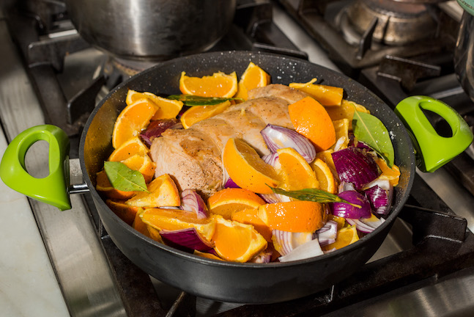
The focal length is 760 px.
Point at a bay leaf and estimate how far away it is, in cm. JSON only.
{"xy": [311, 195], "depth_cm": 61.9}
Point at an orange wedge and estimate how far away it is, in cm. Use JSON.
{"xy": [177, 221], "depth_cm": 61.9}
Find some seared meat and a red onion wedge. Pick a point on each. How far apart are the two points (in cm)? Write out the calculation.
Seared meat: pixel (215, 134), depth: about 68.3 cm
Red onion wedge: pixel (288, 141), depth: about 66.6 cm
Gap across the image: about 6.5 cm
Depth gap = 68.3 - 66.6 = 1.7 cm
Distance = sqrt(gap across the image^2 + depth gap^2) = sqrt(6.5^2 + 1.7^2) = 6.7 cm
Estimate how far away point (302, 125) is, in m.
0.68
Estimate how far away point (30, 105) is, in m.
0.86
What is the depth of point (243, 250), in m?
0.60
